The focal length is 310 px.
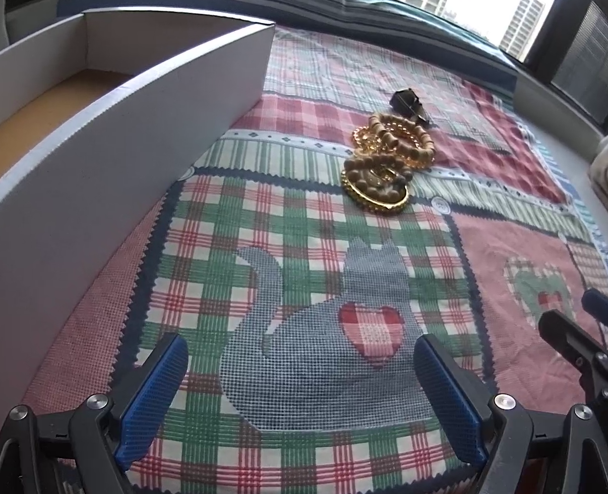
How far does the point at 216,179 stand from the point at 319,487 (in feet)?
0.735

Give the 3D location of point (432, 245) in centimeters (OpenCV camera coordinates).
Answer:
(10.8, -0.1, 24.7)

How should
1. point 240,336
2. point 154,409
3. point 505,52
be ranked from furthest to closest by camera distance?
1. point 505,52
2. point 240,336
3. point 154,409

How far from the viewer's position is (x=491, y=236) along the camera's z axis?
0.278 m

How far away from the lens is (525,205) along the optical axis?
347mm

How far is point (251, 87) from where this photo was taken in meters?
0.293

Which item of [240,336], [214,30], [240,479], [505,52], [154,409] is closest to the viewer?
[154,409]

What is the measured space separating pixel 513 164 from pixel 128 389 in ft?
1.797

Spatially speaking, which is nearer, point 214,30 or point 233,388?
point 233,388

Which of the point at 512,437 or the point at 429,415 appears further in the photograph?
the point at 429,415

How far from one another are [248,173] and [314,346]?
150 millimetres

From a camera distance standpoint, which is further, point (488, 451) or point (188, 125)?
point (188, 125)

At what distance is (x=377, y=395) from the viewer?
16.5 cm

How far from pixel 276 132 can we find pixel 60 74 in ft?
1.123

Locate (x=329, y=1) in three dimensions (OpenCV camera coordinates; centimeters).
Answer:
(5.7, -51.5, 50.3)

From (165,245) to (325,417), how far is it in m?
0.146

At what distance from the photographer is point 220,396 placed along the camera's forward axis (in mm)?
143

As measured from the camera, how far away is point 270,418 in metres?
0.143

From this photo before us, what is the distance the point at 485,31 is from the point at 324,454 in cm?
106.0

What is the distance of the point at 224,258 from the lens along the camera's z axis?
0.656 ft

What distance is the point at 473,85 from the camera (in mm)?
593

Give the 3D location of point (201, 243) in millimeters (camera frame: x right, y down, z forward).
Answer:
(-69, -2, 202)

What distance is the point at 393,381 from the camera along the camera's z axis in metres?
0.171
